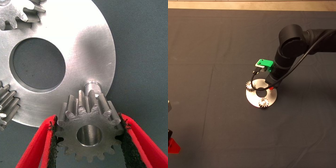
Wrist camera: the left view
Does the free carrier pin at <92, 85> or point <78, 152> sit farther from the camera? The free carrier pin at <92, 85> sits farther back.
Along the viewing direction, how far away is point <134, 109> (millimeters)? 146 millimeters or so.
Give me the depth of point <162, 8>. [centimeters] I'd estimate 11.0 centimeters.
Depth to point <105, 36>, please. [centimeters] That's 11.2 centimeters.
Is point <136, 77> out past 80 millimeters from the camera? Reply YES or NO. YES
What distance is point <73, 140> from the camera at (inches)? Somewhere near 3.2 inches.
